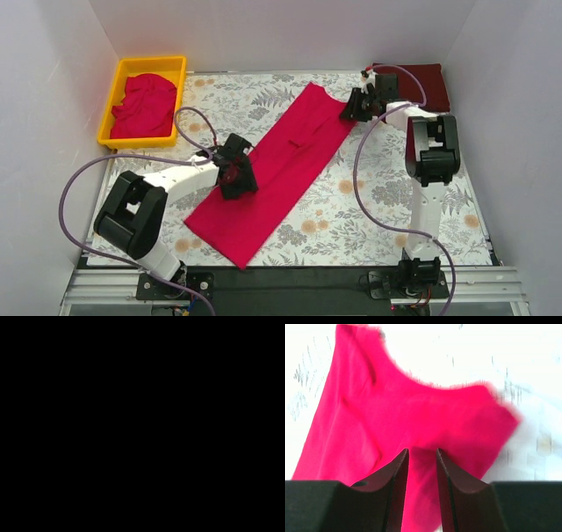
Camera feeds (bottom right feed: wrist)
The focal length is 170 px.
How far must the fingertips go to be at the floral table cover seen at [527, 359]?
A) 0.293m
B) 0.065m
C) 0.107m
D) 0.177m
C
